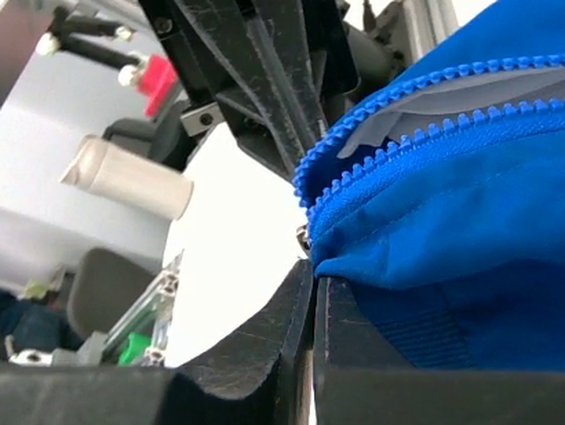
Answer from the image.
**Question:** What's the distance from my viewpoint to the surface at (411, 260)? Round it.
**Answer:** 5 inches

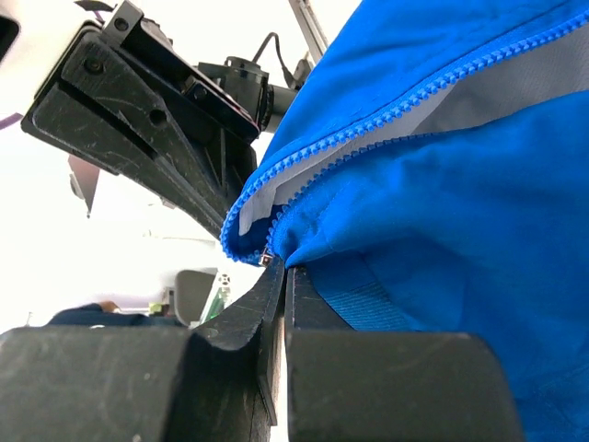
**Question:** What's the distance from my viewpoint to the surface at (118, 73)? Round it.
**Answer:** 6 inches

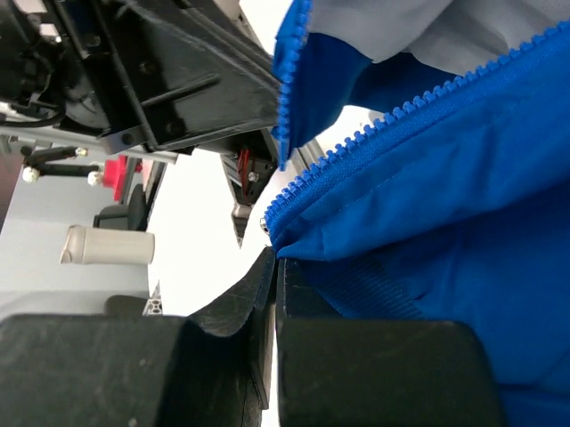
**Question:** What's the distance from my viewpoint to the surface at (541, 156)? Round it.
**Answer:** 4 inches

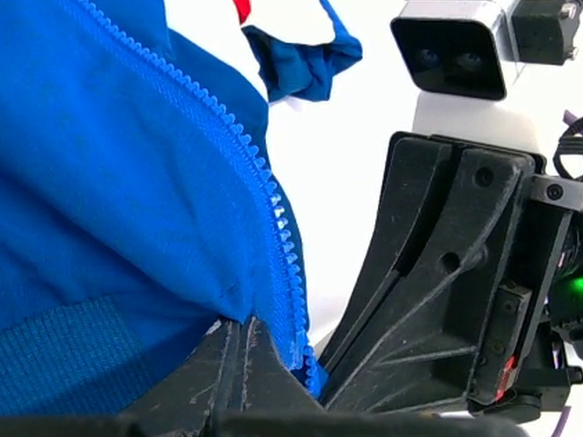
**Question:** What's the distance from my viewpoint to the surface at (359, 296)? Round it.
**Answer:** 8 inches

